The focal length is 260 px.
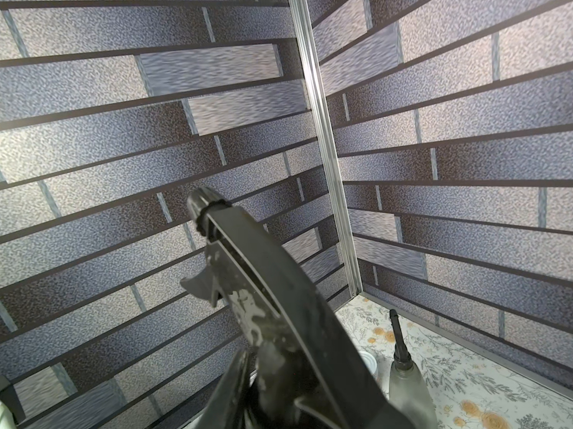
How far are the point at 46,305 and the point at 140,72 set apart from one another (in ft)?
1.609

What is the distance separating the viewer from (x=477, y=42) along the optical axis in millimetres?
457

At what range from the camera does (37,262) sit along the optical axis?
50.5 centimetres

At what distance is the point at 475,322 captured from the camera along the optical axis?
2.074 feet

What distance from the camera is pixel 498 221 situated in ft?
1.713

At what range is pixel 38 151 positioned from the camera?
488mm

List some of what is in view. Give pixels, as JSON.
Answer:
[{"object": "nozzle", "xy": [255, 287]}]

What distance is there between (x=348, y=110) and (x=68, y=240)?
733 millimetres

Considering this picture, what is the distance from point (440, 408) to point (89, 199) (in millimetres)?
824

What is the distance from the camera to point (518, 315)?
0.546 meters

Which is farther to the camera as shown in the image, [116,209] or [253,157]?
[253,157]

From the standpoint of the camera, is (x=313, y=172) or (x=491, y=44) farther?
(x=313, y=172)

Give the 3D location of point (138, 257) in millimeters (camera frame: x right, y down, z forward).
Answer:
(-340, 93, 595)

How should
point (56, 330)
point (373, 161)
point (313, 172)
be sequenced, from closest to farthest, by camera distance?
point (56, 330) < point (373, 161) < point (313, 172)

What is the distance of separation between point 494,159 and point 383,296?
52.7cm

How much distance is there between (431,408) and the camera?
0.471 m

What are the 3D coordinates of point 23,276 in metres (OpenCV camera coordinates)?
(-0.504, 0.112, 0.497)

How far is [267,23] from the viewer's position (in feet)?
2.304
